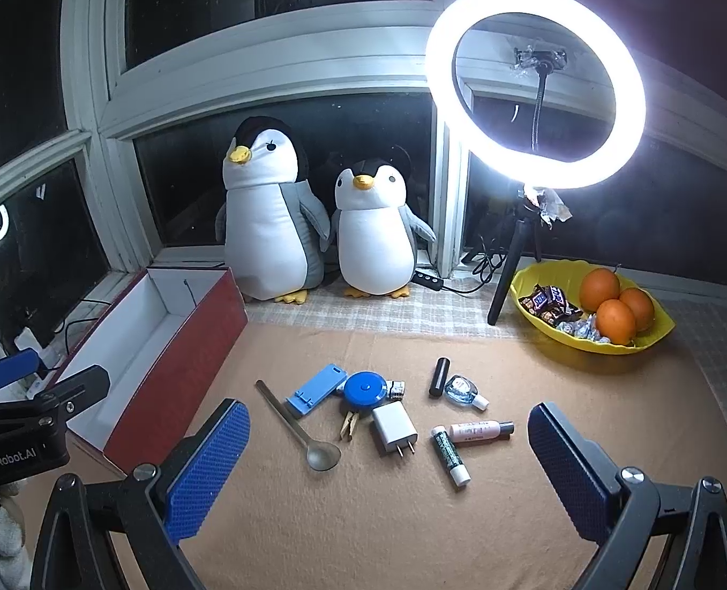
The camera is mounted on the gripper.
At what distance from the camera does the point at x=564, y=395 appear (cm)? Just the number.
35.3

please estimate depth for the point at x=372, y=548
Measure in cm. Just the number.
24.1

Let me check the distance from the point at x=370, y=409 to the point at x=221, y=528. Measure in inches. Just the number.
8.6

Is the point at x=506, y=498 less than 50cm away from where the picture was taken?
yes

